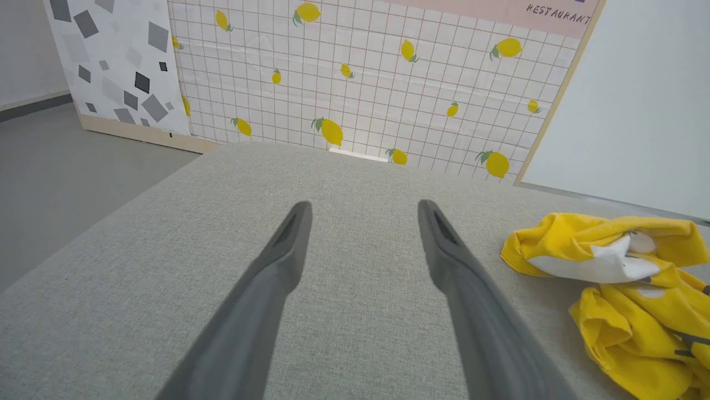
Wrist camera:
Camera-to-pixel (462,15) range?
72.9 centimetres
closer one? the lemon-print screen at (388,83) / pixel (126,385)
pixel (126,385)
Given pixel (378,354) and pixel (595,139), return the one closer to the camera.
pixel (378,354)
Which one's further back, pixel (635,166) or pixel (156,251)?
pixel (635,166)
